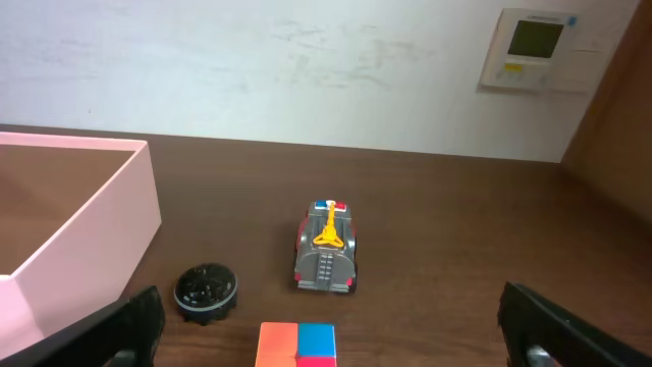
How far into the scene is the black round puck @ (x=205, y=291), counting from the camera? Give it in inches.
10.9 in

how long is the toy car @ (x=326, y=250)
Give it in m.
0.083 m

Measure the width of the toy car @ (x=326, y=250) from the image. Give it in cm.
4.8 cm

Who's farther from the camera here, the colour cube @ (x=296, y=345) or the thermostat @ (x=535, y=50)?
the thermostat

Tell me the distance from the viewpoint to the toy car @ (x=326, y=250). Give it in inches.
10.4 in

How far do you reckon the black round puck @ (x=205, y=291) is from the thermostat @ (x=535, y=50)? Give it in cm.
60.9 cm

